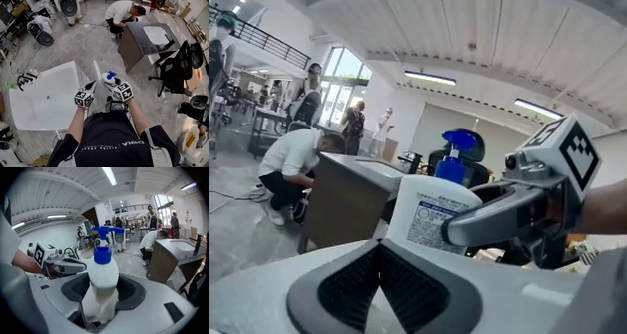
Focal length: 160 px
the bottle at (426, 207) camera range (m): 0.149
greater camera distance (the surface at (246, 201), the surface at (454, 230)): surface at (246, 201)
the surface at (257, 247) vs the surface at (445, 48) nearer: surface at (257, 247)
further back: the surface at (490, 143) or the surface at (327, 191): surface at (490, 143)
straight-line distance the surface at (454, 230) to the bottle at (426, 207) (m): 0.032
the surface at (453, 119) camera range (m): 4.996
